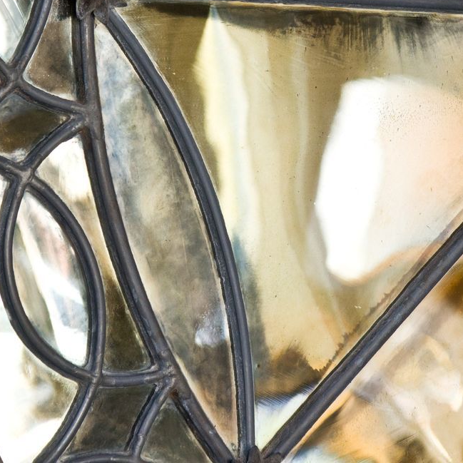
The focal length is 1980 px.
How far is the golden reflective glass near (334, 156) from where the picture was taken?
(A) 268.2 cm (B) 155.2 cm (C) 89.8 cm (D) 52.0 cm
(C)
